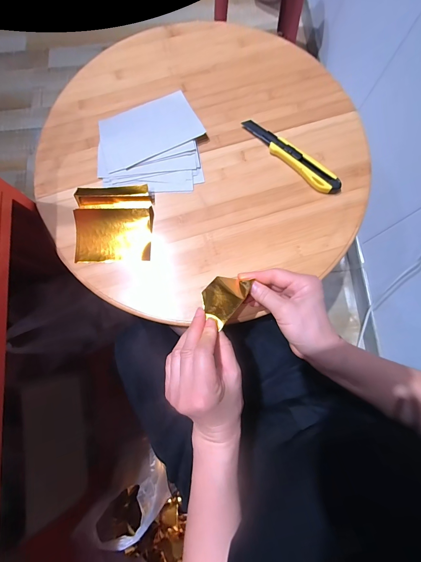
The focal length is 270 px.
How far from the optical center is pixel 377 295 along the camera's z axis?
2.704 ft

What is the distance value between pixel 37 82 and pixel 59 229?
1101 millimetres

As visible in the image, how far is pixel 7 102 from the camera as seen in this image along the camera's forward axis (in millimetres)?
1088

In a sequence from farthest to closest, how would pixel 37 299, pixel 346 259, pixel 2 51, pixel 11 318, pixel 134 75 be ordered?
pixel 2 51 → pixel 346 259 → pixel 37 299 → pixel 11 318 → pixel 134 75

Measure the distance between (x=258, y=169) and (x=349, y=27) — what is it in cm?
85.4

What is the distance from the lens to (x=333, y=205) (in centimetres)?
44.2

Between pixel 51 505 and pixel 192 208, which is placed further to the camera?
pixel 51 505

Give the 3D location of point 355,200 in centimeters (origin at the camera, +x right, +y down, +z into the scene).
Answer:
(24.0, -13.3, 44.0)

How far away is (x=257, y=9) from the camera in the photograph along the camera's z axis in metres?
1.16

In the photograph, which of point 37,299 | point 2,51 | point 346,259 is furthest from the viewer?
point 2,51

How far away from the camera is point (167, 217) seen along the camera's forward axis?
441 mm

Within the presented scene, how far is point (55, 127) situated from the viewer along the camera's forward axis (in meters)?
0.47

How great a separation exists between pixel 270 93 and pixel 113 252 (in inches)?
15.77

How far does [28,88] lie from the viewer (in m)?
1.10

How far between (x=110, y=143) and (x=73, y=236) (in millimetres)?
171

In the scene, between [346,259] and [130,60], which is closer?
[130,60]

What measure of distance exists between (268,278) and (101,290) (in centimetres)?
26.0

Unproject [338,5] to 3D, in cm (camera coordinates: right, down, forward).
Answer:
(43.2, -93.1, 90.2)

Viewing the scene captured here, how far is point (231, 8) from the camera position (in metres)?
1.17

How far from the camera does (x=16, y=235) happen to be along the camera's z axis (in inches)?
23.14

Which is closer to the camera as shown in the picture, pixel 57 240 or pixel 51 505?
pixel 57 240

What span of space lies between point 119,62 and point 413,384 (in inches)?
27.16

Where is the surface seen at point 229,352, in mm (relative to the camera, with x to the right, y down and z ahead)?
(21, 80, 301)
